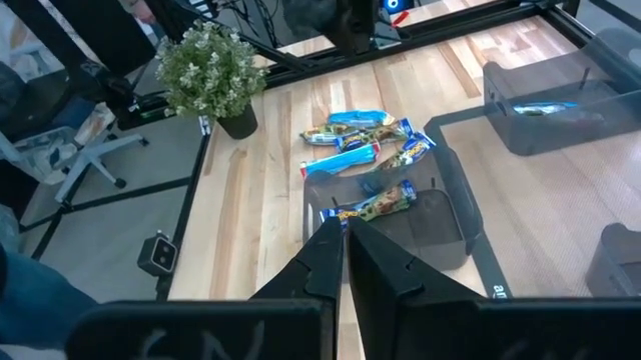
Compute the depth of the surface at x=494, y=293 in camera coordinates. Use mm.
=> Maybe 360 mm.
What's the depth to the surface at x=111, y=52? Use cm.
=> I'd say 293.0 cm.
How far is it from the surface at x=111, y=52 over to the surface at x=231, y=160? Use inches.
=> About 120.4 in apart.
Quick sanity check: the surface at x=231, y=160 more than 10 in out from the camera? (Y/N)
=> Y
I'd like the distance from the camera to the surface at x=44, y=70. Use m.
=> Roughly 2.058 m from the viewpoint.
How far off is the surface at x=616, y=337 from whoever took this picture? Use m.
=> I'd say 0.035 m.
